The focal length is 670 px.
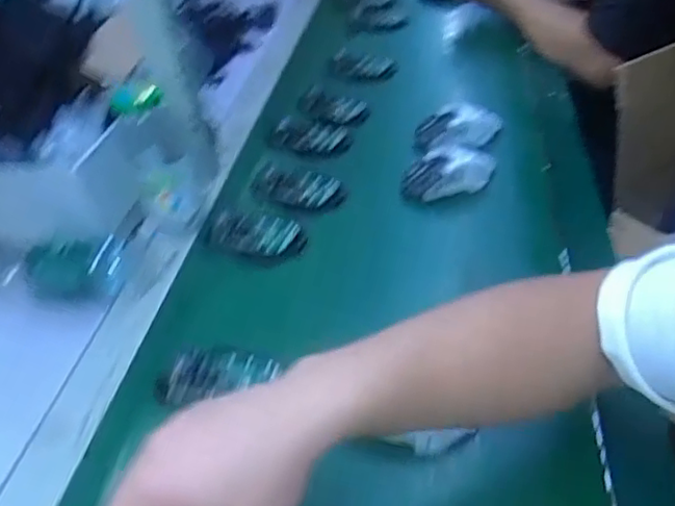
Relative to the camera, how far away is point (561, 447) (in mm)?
488

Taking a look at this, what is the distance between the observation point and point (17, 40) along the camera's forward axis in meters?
0.715

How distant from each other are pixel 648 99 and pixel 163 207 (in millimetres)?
583

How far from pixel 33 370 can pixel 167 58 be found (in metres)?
0.351

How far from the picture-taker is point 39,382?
2.074 feet

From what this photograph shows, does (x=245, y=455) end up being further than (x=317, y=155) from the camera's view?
No

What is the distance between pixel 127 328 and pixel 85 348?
3.9 centimetres

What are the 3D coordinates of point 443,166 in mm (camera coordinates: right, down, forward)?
(126, -102, 767)

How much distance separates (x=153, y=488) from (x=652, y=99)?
70.4 cm

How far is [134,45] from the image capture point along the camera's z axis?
0.818m

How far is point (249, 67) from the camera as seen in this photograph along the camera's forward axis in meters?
1.184

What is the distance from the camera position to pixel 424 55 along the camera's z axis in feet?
3.732

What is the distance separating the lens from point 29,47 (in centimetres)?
71.8

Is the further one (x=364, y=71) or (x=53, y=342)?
(x=364, y=71)

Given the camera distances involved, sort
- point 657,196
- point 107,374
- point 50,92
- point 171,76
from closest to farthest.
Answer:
point 107,374, point 50,92, point 171,76, point 657,196

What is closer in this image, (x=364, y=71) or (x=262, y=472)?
(x=262, y=472)

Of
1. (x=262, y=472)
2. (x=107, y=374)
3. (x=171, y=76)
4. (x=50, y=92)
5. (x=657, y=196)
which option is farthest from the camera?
(x=657, y=196)

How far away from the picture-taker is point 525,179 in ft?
2.544

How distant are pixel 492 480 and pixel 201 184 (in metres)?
0.495

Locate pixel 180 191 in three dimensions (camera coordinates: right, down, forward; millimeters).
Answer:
(-172, -70, 780)

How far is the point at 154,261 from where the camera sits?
727mm

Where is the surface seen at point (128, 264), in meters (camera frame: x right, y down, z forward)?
(-0.206, 0.012, 0.706)

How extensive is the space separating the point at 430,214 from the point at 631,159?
0.959ft
